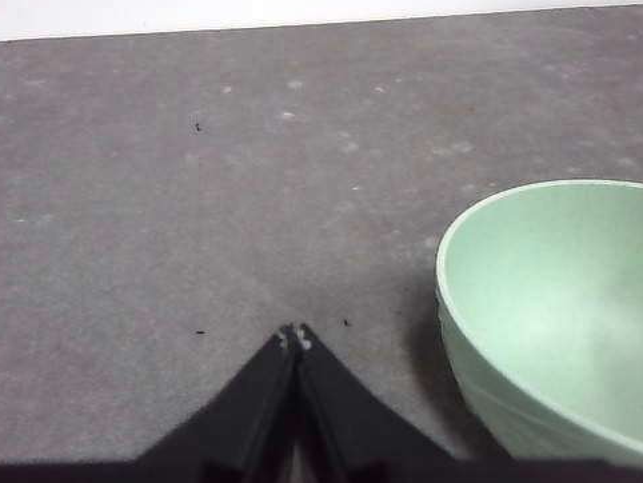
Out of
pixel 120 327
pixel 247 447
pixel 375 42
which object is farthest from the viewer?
pixel 375 42

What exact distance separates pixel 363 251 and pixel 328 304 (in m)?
0.053

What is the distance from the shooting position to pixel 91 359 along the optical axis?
287 mm

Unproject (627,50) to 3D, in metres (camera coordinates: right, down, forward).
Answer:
(0.328, -0.206, 0.662)

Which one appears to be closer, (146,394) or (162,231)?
(146,394)

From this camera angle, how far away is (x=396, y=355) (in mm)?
293

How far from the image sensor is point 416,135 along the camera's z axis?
1.617ft

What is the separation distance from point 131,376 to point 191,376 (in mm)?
28

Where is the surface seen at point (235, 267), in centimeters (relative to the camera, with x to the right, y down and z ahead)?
(-4.9, 1.5, 34.6)

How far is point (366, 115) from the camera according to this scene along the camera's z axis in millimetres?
527

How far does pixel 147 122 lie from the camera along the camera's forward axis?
1.685 ft

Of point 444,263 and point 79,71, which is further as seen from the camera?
point 79,71

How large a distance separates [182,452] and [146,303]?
25.2cm

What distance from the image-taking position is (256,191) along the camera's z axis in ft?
1.373

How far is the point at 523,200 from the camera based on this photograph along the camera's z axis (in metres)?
0.274

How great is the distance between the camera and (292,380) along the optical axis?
11.2 cm

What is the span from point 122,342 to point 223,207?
13.0 centimetres

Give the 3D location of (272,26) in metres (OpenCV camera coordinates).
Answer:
(-0.062, -0.273, 0.757)

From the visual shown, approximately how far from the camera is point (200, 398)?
0.884 feet

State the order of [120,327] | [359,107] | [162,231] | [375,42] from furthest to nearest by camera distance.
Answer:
[375,42] > [359,107] > [162,231] > [120,327]

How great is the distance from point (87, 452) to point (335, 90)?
0.417m

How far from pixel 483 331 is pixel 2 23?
68.6 cm

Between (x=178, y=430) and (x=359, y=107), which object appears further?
(x=359, y=107)
